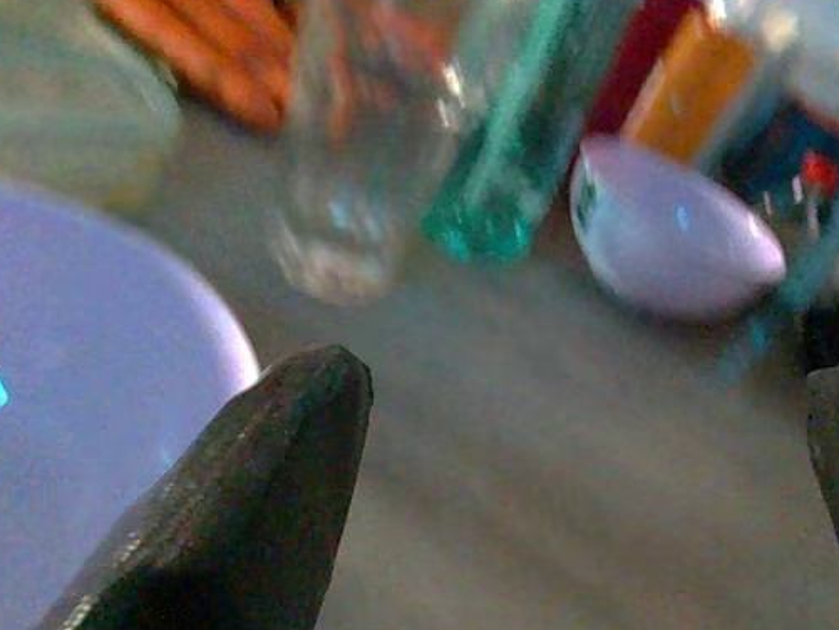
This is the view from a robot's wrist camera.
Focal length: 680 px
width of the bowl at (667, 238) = 12.3 centimeters
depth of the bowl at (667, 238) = 35.3 centimeters
